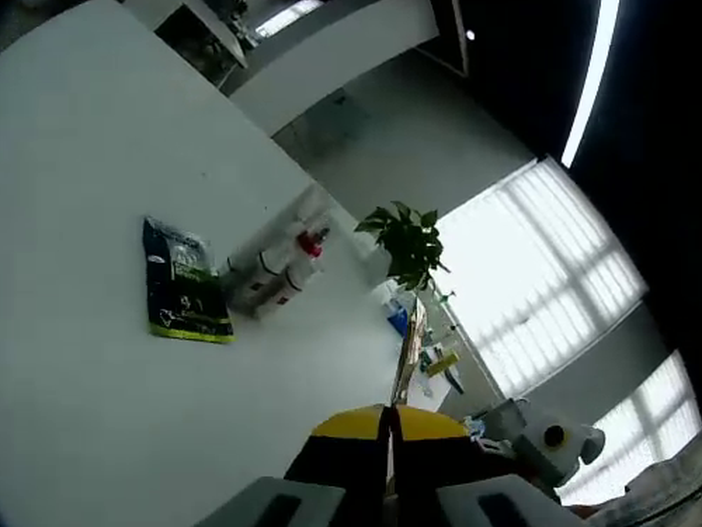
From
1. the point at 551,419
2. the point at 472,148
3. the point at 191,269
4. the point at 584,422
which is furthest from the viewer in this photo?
the point at 472,148

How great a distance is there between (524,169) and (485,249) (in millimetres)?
928

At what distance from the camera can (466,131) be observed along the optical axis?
2680mm

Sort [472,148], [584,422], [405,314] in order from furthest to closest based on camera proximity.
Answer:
[472,148] → [584,422] → [405,314]

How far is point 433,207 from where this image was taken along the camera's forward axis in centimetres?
264.9

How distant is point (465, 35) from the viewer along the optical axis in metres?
2.10

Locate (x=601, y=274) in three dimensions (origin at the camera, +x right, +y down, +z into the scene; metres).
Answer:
(2.219, 0.090, 1.949)

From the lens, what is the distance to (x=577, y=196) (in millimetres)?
2165

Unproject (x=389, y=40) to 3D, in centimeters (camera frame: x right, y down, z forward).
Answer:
(29.6, -215.9, 225.2)

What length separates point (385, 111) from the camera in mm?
3052

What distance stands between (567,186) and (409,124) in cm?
177.9

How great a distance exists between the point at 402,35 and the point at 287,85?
121.4 centimetres

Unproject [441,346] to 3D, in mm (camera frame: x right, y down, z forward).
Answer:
(515, 479, 1604)

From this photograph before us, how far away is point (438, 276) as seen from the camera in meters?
2.52

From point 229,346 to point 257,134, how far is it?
87.8 centimetres

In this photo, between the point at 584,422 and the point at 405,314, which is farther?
the point at 584,422

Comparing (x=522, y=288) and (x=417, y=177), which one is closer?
(x=522, y=288)

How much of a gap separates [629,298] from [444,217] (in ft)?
6.52

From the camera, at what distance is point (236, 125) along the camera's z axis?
0.81 meters

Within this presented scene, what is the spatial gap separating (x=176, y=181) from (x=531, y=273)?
258.7 cm

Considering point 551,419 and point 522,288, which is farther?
point 522,288

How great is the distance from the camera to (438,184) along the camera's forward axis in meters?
2.67

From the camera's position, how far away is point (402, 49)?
239.4 cm
